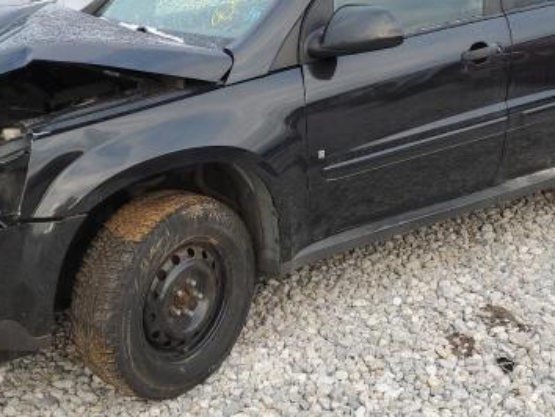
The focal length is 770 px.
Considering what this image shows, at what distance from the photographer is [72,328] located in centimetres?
280

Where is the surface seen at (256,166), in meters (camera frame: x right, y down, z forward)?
(-0.08, -0.16, 2.92)

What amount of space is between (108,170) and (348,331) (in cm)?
140

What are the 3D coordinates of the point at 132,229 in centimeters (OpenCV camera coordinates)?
(-51, 7, 270)

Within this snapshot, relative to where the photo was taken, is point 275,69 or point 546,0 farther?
point 546,0

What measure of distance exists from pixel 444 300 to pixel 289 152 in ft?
3.96

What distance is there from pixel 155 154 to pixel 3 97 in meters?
0.67

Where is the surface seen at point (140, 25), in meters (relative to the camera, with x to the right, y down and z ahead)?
(-0.62, -0.83, 3.45)

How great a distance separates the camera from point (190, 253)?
291cm

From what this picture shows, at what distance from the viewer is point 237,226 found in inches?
117

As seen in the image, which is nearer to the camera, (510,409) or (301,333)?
(510,409)

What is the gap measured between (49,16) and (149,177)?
0.95 m

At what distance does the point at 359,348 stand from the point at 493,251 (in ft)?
3.88

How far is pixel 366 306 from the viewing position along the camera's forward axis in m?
3.62

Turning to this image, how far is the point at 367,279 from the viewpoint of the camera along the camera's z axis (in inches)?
151

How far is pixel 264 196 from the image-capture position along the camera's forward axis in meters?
3.02

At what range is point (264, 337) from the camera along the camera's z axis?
3.40m

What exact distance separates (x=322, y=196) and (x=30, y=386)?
4.54 ft

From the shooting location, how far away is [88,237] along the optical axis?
9.40ft

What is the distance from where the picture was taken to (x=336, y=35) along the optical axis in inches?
113
